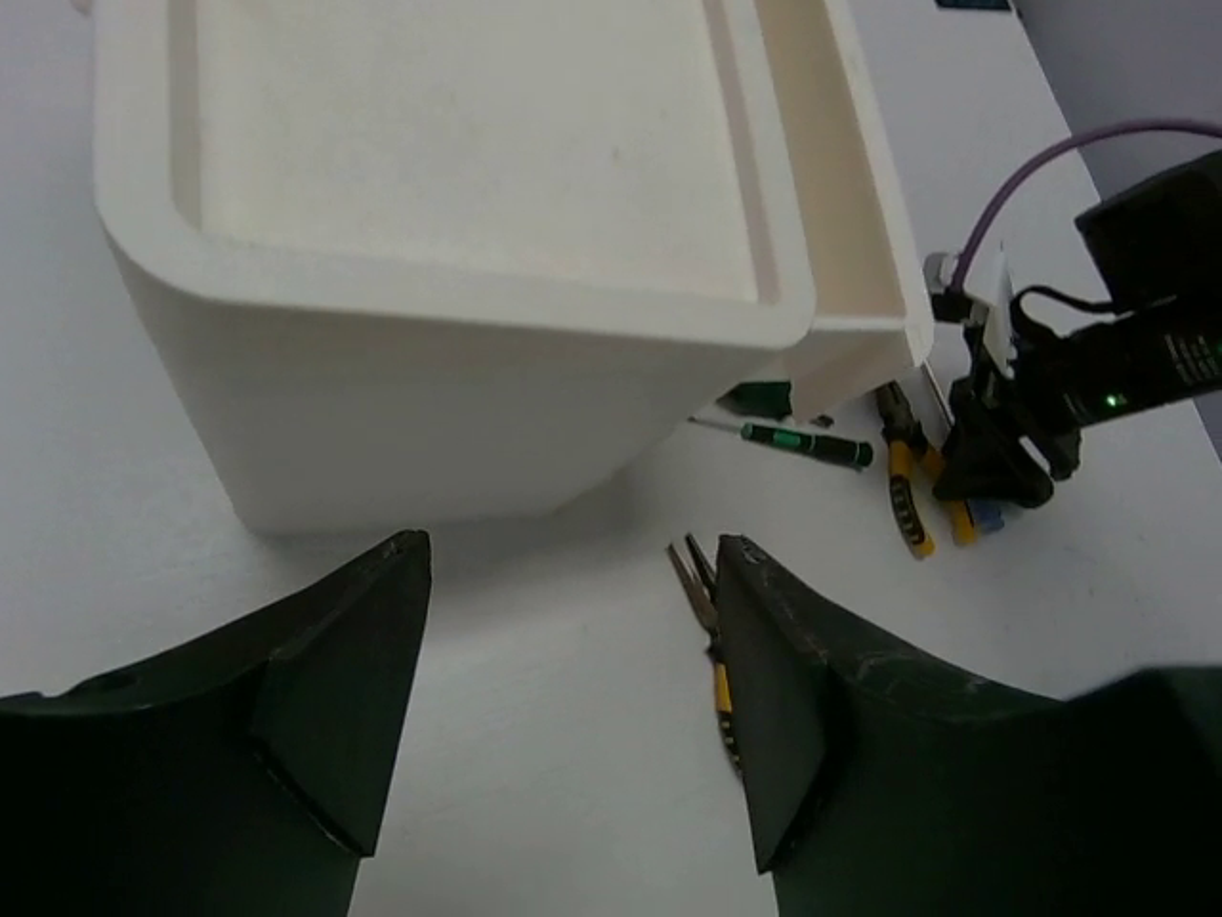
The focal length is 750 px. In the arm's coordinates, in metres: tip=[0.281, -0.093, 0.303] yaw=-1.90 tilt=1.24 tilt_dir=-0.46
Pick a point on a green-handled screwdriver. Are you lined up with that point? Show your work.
Green-handled screwdriver: pixel (833, 449)
Going straight down, the gripper lands at: (402, 660)
Error right in the image ~ 0.279 m
Error up in the image ~ 0.150 m
Image right, in the arm's axes = (cos(yaw), sin(yaw)) = (cos(-1.90), sin(-1.90)) = (-0.323, -0.946)
Image up, in the arm's axes = (-sin(yaw), cos(yaw)) = (0.946, -0.323)
Move = error right * image right + error up * image up = 0.279 * (-0.323, -0.946) + 0.150 * (0.946, -0.323) = (0.052, -0.312) m
Target = tip + move = (0.281, -0.093) + (0.052, -0.312) = (0.333, -0.405) m
Distance to move = sqrt(0.052**2 + (-0.312)**2) = 0.316 m
Lined up (within 0.02 m)? 0.316 >= 0.02, so no
